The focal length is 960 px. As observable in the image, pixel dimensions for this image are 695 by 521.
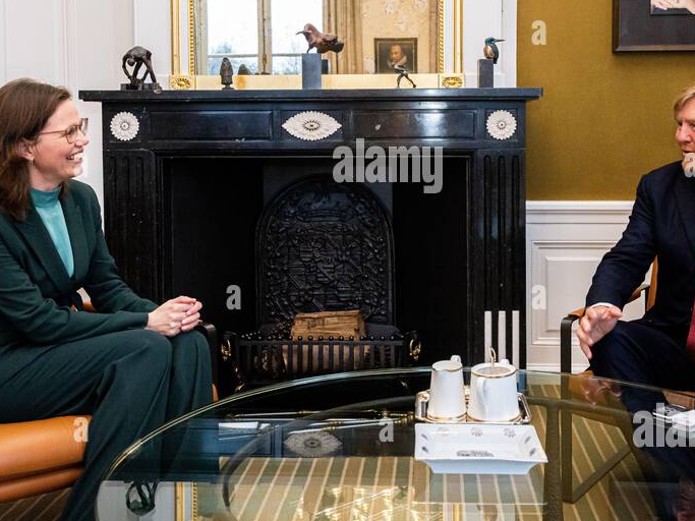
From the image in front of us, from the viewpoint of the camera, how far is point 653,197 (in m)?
2.86

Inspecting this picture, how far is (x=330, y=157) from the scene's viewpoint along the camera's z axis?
3.66 metres

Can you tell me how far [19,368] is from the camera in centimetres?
242

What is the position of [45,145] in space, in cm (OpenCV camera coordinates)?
(-78, -30, 249)

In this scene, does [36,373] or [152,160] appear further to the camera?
[152,160]

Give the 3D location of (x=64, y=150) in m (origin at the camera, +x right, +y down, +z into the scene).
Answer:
(-0.73, -0.29, 2.51)

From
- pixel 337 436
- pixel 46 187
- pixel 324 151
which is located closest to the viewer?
pixel 337 436

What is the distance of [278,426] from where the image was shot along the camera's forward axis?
83.2 inches

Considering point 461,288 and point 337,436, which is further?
point 461,288

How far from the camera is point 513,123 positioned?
3.52 m

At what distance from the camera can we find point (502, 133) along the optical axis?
353cm

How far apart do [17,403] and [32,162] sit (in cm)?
62

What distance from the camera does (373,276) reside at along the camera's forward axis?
4.03 meters

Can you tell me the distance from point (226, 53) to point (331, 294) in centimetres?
109

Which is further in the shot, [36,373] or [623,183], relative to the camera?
[623,183]

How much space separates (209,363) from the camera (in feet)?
8.69

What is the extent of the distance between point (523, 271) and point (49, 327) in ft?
5.99

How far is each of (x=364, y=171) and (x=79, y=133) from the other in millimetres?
1328

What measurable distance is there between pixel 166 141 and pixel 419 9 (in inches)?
45.8

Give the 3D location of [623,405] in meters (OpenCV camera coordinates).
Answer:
(0.64, 0.33, 2.20)

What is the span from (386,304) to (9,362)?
190cm

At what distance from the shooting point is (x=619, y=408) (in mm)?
2186

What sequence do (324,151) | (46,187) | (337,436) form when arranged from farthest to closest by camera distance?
(324,151)
(46,187)
(337,436)
